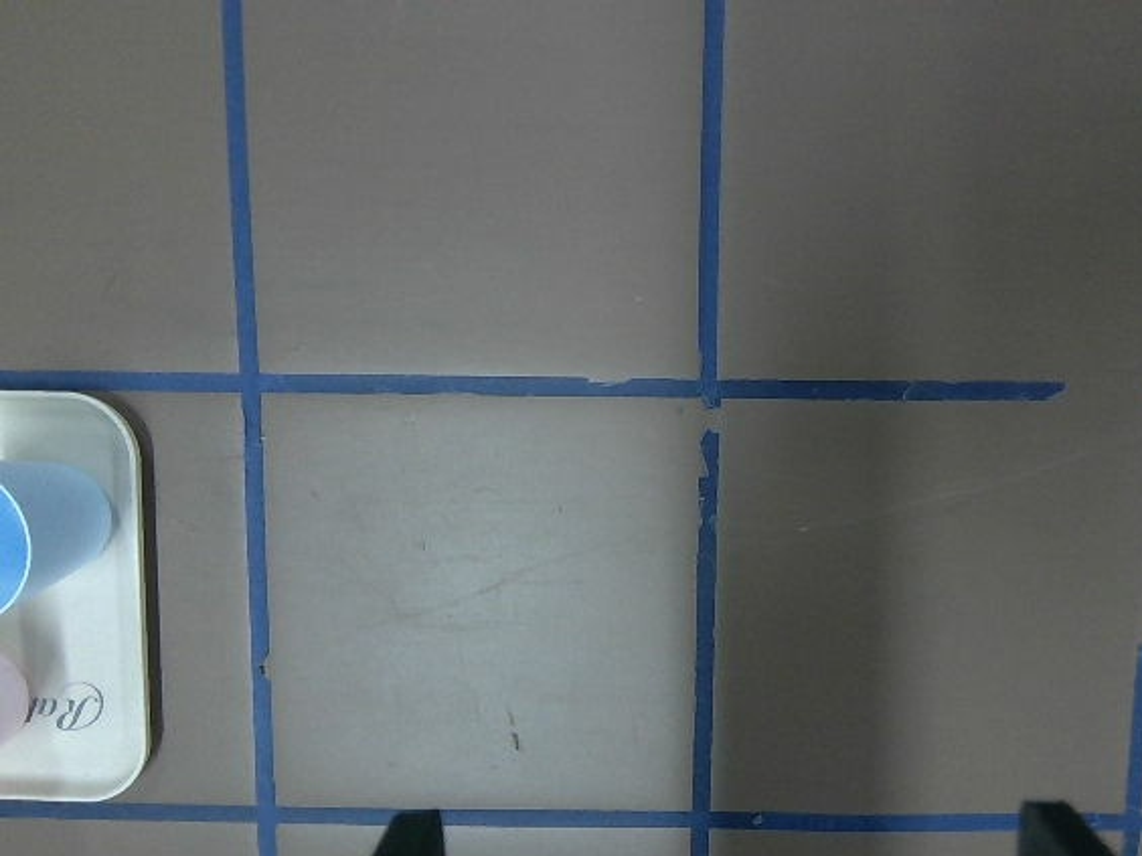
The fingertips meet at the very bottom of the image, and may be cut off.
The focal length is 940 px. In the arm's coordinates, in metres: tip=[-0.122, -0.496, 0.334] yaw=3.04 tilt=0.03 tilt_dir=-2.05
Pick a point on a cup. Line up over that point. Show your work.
Cup: at (55, 515)
Spot straight below the gripper: (675, 540)
Offset right in the picture ≈ -0.292 m
Offset up in the picture ≈ 0.027 m
Picture right, in the arm's axes = (cos(yaw), sin(yaw)) = (cos(3.04), sin(3.04)) = (-0.995, 0.101)
Picture up, in the arm's axes = (-sin(yaw), cos(yaw)) = (-0.101, -0.995)
Move = offset right * picture right + offset up * picture up = -0.292 * (-0.995, 0.101) + 0.027 * (-0.101, -0.995) = (0.288, -0.056) m
Goal = tip + move = (-0.122, -0.496) + (0.288, -0.056) = (0.166, -0.552) m
Distance to move = sqrt(0.288^2 + (-0.056)^2) = 0.293 m
Lined up to begin with (within 0.02 m)? 0.293 >= 0.02, so no
